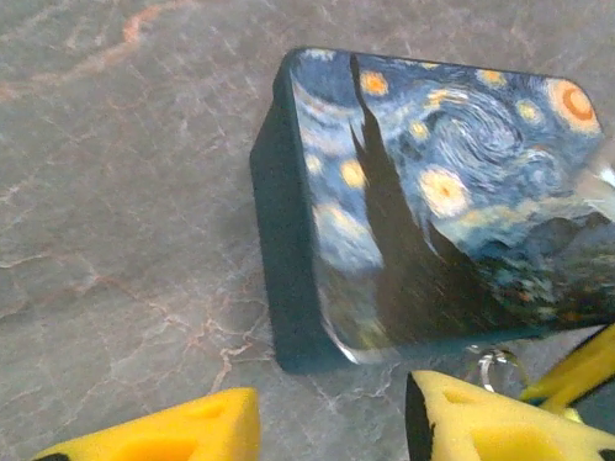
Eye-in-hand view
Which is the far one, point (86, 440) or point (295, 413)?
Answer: Point (295, 413) is more distant.
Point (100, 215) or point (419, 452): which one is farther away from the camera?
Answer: Point (100, 215), by depth.
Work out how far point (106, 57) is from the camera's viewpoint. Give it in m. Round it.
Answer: Depth: 0.25 metres.
